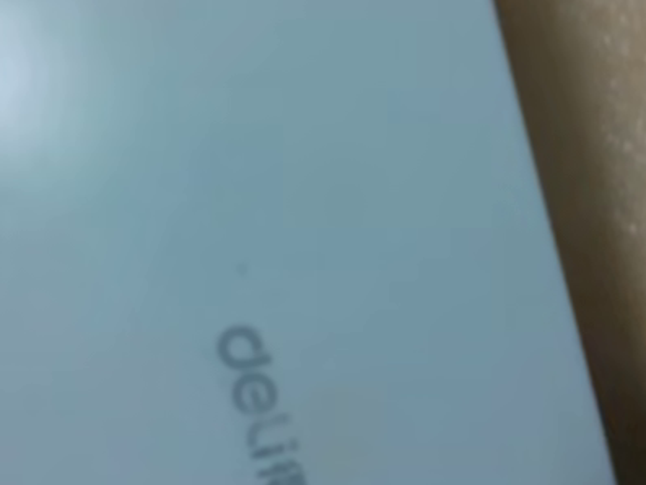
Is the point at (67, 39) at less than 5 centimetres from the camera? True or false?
false

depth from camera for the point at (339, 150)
8.4 centimetres

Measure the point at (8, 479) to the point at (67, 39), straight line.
4.0 centimetres

